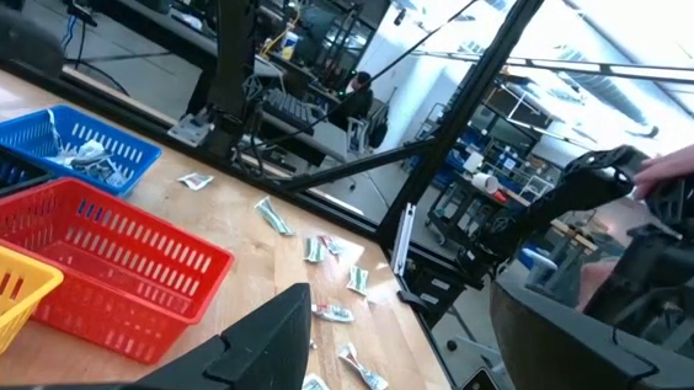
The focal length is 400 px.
Prompt: Would a person facing the camera need to reach to their left to get the blue tray seen at <22, 134>?
Response: no

Prompt: To hold on to the blue tray seen at <22, 134> for as long as possible while panning, which way should the camera go, left or right?
Response: left

